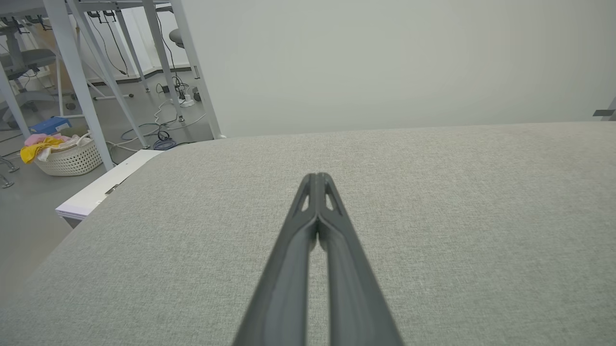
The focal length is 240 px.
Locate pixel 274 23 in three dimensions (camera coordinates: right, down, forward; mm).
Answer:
(-85, -348, 571)

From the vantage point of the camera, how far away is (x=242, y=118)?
0.734 m

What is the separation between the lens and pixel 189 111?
5.659 ft

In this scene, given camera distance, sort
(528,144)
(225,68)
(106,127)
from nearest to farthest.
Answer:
(528,144) < (225,68) < (106,127)

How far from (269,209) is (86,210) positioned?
68.1cm

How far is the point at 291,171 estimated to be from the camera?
0.350 metres

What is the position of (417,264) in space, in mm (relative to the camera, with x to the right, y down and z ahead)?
(103, 95, 218)

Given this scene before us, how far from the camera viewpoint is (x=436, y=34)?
1.842ft

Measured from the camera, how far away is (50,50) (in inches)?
69.77

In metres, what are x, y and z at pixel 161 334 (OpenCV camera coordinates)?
(-0.125, 0.145, 0.191)

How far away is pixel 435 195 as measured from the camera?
0.935ft

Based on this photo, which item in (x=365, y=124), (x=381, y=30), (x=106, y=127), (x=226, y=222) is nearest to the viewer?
(x=226, y=222)

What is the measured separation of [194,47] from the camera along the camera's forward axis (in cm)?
61.8

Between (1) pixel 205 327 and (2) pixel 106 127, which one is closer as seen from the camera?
(1) pixel 205 327

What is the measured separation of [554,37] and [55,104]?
341.0cm

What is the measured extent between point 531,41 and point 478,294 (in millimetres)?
687

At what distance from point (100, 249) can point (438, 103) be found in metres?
0.784

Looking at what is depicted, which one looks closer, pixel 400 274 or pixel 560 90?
pixel 400 274

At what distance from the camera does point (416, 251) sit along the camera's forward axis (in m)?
0.228

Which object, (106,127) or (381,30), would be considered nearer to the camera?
(381,30)

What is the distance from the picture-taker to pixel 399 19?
21.64 inches

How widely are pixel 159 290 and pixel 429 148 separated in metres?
0.402

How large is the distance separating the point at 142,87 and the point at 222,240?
2802 millimetres
